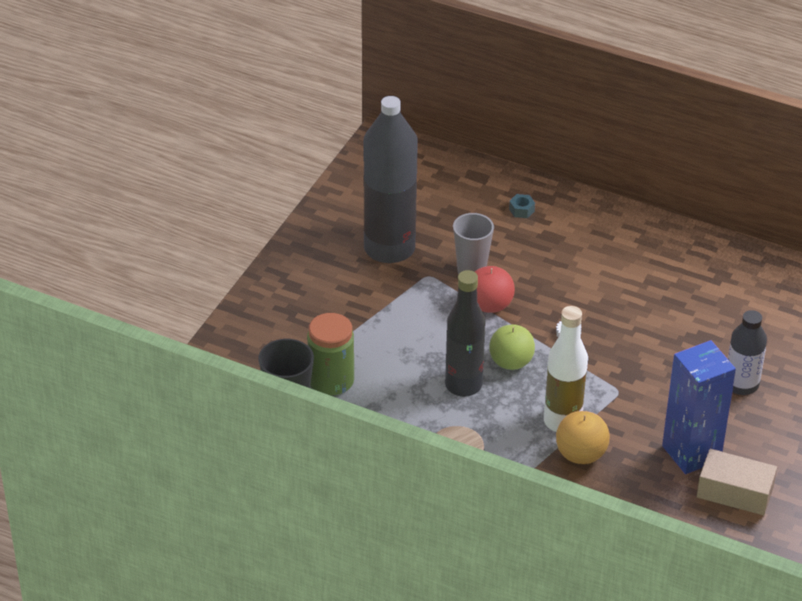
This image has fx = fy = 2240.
Say the depth of the jar @ (x=331, y=354). Report lengths in feet. Reply in plain English. The range from the camera to the jar @ (x=331, y=354) is 11.4 feet.
How much distance lies between the box @ (x=737, y=481) and the jar @ (x=331, y=354), point to point? Report lengths in feet. Reply in plain English. The box @ (x=737, y=481) and the jar @ (x=331, y=354) sit about 2.1 feet from each other.
Check: the box @ (x=737, y=481) nearer than 21 feet to camera? Yes or no? Yes
Is pixel (x=81, y=283) further back in the scene than the bottle @ (x=565, y=371)? Yes or no? Yes
What's the camera's distance to pixel (x=176, y=10)? Report lengths in feet. Reply in plain English. Pixel (x=176, y=10) lies at roughly 19.3 feet from the camera.
How far into the scene is pixel (x=326, y=321), counting from the camera? Report lengths in feet. Reply in plain English. The image puts pixel (x=326, y=321) at a depth of 11.5 feet.
the depth at pixel (x=495, y=306)? Report lengths in feet. Reply in plain English. Judging by eye, pixel (x=495, y=306) is 12.0 feet from the camera.
How far is pixel (x=151, y=586) from me, looking through this camera? Report lengths in feet. Reply in plain English. The distance between the lens and pixel (x=151, y=586) is 10.5 feet.
